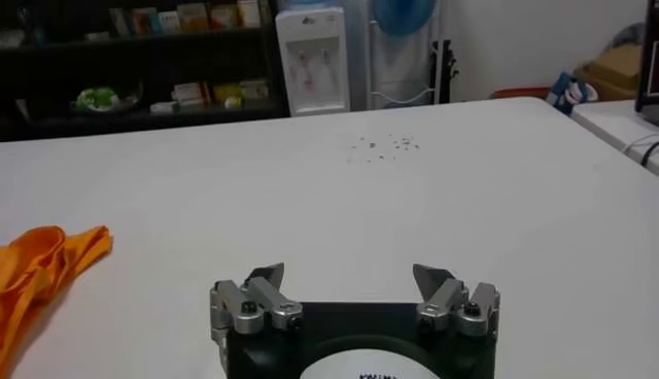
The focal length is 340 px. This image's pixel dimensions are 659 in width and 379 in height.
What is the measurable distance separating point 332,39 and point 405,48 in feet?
1.724

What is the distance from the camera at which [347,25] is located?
1.743 m

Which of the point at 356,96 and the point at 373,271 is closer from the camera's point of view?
the point at 373,271

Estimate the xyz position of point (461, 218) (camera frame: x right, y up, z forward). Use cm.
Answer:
(14.4, -2.9, 38.0)

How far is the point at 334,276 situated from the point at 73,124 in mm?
2062

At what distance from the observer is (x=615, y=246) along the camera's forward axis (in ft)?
1.062

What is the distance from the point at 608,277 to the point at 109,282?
475mm

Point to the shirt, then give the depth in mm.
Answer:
(40, 263), 346 mm

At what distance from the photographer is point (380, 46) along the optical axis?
180.8cm

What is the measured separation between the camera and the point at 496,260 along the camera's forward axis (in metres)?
0.325

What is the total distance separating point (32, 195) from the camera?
0.521m

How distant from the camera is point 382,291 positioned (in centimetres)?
30.8

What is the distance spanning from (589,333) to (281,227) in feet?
0.981

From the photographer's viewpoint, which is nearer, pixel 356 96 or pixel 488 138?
pixel 488 138

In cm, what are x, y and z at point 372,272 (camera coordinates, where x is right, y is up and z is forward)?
(3.7, -7.6, 32.8)

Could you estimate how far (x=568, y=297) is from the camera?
284 mm

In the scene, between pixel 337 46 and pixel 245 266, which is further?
pixel 337 46

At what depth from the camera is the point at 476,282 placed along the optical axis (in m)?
0.305
